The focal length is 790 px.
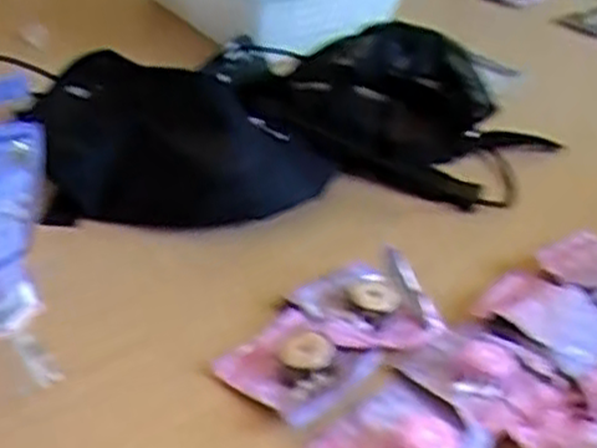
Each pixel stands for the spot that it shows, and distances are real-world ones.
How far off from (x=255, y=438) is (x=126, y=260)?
19.9 cm

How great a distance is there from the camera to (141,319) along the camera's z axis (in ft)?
1.848

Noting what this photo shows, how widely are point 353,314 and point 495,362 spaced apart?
0.098 metres

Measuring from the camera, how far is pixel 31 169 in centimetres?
47.3

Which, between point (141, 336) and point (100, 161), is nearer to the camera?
point (141, 336)

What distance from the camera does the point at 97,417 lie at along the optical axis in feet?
1.546

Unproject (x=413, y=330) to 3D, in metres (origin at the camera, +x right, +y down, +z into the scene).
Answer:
(0.079, 0.073, 0.545)

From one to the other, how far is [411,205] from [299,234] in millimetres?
108

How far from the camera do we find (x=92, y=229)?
0.637 m

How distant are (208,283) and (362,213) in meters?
0.151

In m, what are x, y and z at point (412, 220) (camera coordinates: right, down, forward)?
(0.095, -0.003, 0.667)

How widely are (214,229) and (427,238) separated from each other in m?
0.173

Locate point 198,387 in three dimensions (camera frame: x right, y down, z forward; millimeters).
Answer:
(-64, 104, 499)

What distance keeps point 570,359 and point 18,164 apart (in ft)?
1.222

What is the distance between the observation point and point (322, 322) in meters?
0.525

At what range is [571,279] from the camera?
0.581 m

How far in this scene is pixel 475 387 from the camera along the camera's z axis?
49.4 cm

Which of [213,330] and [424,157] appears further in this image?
[424,157]

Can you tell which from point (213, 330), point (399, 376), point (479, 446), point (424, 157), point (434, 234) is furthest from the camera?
point (424, 157)

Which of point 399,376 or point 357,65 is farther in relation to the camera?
point 357,65

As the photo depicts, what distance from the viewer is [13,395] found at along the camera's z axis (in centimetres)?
48.0

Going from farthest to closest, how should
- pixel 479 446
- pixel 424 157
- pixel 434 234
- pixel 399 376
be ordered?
pixel 424 157 → pixel 434 234 → pixel 399 376 → pixel 479 446

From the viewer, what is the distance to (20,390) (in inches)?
19.10
